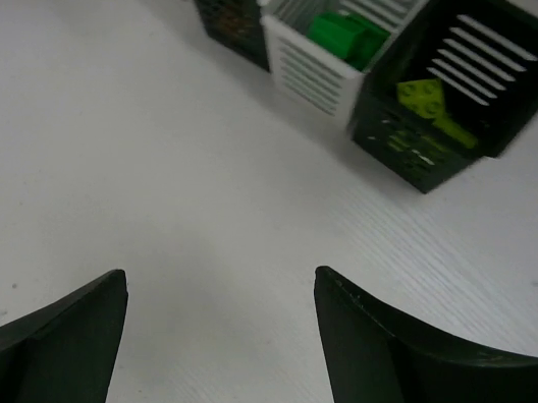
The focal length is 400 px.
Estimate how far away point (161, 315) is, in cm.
34.4
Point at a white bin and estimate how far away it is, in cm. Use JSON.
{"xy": [306, 71], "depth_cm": 27.5}
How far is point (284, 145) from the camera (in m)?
0.342
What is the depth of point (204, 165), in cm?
35.3
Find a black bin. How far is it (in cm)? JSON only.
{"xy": [491, 53], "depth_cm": 25.0}
